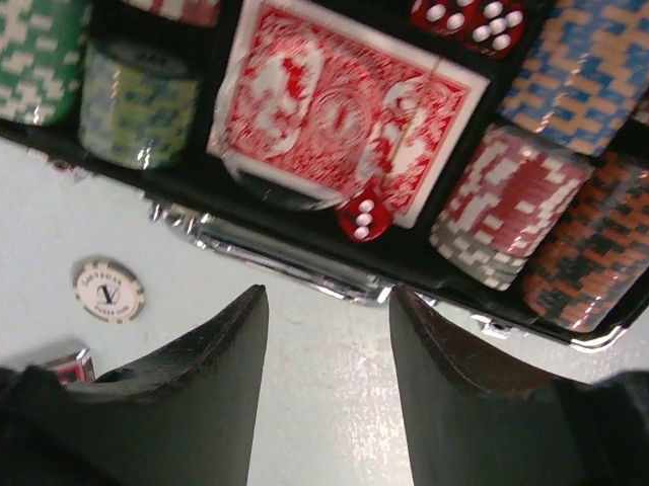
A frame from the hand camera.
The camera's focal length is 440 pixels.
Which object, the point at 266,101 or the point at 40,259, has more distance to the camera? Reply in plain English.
The point at 40,259, I'd say.
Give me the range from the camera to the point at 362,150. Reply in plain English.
It's about 16.7 cm away.
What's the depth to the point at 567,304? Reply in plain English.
Roughly 17.2 cm from the viewpoint.
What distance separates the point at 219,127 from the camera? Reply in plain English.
Around 16.6 cm.
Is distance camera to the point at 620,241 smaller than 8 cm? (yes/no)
No
